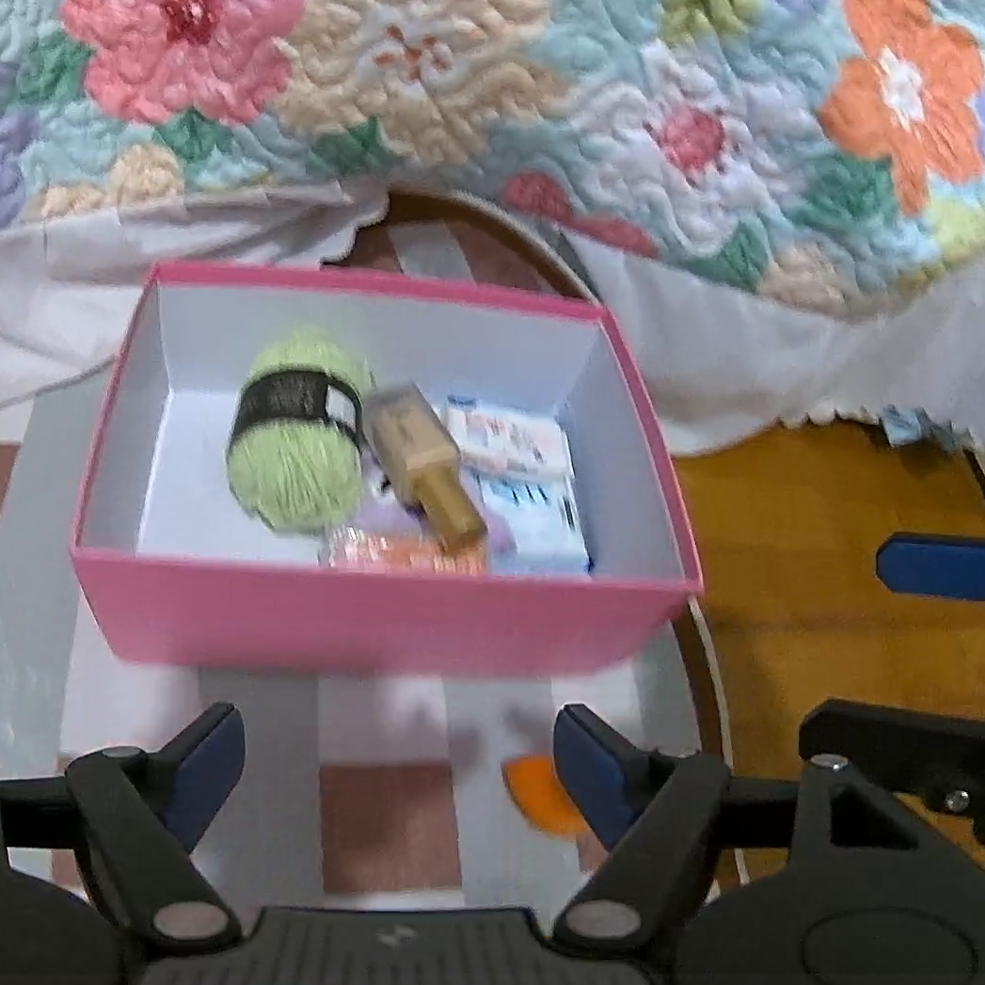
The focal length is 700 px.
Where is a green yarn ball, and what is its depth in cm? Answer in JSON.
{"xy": [293, 475], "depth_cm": 36.7}
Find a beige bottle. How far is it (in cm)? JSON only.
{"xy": [413, 446], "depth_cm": 36.9}
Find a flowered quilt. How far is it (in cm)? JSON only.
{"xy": [820, 140], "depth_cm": 27.9}
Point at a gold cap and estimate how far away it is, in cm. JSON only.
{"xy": [444, 500], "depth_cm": 35.8}
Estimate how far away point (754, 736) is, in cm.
39.4
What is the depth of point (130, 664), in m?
0.35
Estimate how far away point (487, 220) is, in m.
0.41
